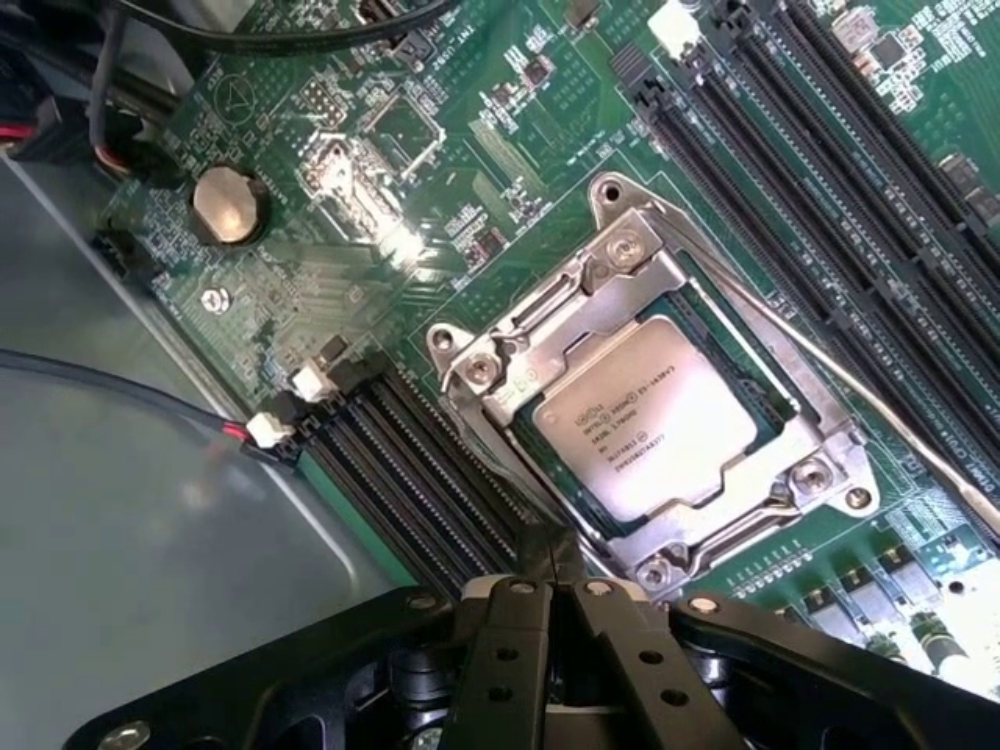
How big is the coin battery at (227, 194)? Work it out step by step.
True span ~ 2.1 cm
Opposite edges: (214, 167), (249, 241)
Span in the image = sqrt((249 - 214)**2 + (241 - 167)**2) = 82 px
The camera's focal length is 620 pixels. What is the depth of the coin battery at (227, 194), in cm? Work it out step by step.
Distance from the camera = focal length * true span / span in the image = 620 * 2.1 / 82 = 15.9 cm
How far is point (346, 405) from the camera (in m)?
0.17
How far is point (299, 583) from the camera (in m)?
0.16
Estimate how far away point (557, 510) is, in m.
0.17
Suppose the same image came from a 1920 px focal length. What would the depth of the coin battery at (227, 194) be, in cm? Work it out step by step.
Distance from the camera = focal length * true span / span in the image = 1920 * 2.1 / 82 = 49.2 cm
